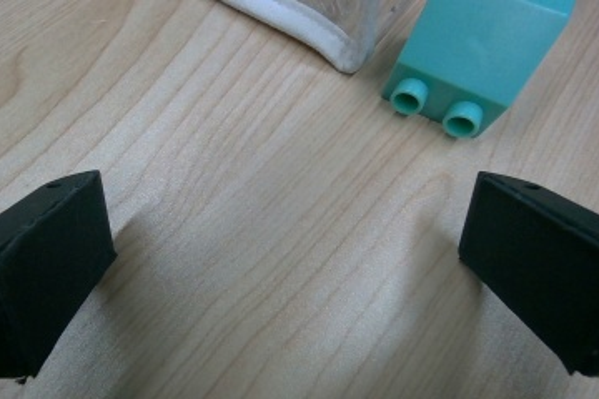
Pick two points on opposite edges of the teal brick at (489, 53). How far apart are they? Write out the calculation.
True size ≈ 3.2 cm
Edges: (417, 18), (531, 74)
Size in the image = sqrt((531 - 417)^2 + (74 - 18)^2) = 127 px
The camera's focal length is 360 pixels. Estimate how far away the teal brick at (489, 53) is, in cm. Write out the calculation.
Depth = focal length * true size / size in the image = 360 * 3.2 / 127 = 9.1 cm
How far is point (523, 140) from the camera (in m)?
0.11
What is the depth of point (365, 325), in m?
0.09
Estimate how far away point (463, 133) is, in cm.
10.2
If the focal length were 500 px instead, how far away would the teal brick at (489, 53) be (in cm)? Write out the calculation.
Depth = focal length * true size / size in the image = 500 * 3.2 / 127 = 12.6 cm
